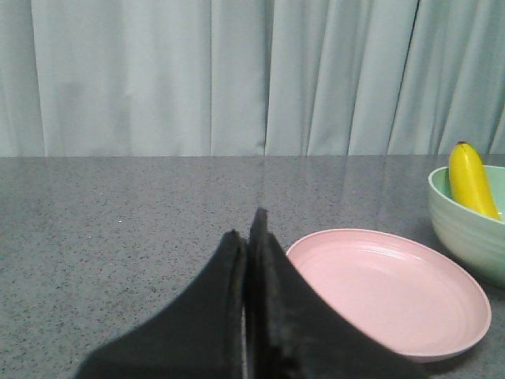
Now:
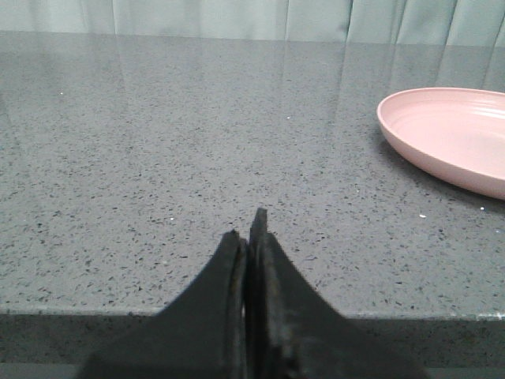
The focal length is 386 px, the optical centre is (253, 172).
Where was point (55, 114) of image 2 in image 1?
out of view
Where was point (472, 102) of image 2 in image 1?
[361, 239]
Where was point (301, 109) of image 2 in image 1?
hidden
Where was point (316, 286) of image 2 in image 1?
out of view
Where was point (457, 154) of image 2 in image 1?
[348, 302]
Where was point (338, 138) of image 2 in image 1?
hidden
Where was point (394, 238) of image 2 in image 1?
out of view
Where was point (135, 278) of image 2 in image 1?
out of view
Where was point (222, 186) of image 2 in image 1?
hidden
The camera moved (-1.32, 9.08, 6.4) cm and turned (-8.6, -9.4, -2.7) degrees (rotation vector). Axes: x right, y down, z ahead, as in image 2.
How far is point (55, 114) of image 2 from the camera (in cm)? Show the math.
Same point in image 1: out of view, so can't triangulate
Estimated depth: about 38.1 cm
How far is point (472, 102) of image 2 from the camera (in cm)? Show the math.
Same point in image 1: (361, 239)
Lens distortion: small
Corrected for the turn = (361, 239) rotated by (8.6, 9.4, 2.7) degrees = (429, 189)
Disparity in y = 189 - 102 = 87 px
Pixels from centre = 189 - 172 = 17 px
Depth = (focal length * move down - pixels from centre * move ahead) / disparity = (386 * 9.08 - 17 * 6.4) / 87 = (3504.88 - 108.8) / 87 = 3396.08 / 87 = 39.0 cm
